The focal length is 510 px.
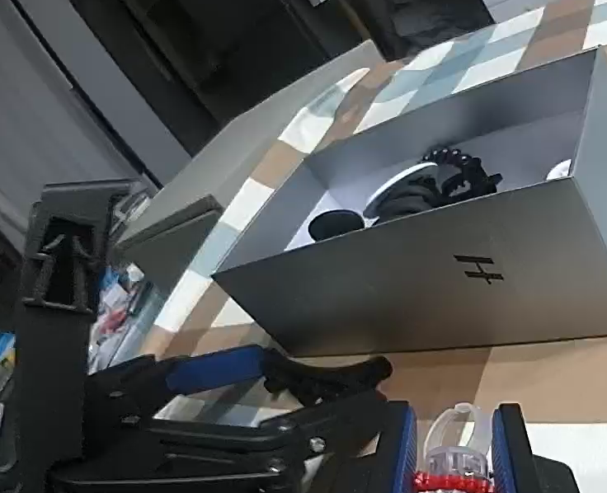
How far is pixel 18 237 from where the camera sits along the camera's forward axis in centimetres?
296.8

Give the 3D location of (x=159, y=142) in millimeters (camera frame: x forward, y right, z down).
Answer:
(3110, -940, -652)

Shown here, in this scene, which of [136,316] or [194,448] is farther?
[136,316]

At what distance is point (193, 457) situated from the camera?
0.503 ft

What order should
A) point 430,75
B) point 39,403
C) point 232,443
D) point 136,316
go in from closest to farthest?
point 39,403
point 232,443
point 430,75
point 136,316

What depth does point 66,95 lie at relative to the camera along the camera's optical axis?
3147 mm

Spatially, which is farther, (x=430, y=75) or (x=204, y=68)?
(x=204, y=68)

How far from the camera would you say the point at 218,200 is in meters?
0.539

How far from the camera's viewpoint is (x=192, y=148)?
3027 mm

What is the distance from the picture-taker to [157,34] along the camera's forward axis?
2526 millimetres

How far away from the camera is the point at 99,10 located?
258.4 centimetres

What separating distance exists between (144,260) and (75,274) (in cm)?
71.0

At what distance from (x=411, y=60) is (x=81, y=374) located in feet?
1.959

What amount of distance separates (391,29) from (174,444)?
2.136m

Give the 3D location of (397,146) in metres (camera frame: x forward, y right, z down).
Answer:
(0.259, 0.047, -0.052)

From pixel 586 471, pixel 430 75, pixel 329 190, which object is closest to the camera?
pixel 586 471

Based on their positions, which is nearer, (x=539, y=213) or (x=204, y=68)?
(x=539, y=213)

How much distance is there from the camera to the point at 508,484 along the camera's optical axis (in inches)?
3.16

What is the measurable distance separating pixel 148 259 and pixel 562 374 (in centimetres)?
74.4

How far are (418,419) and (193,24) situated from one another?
257.9cm

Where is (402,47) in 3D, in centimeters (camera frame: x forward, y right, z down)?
(198.2, 36.8, -83.3)

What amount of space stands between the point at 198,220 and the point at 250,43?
1823 millimetres

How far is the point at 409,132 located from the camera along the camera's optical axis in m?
0.248
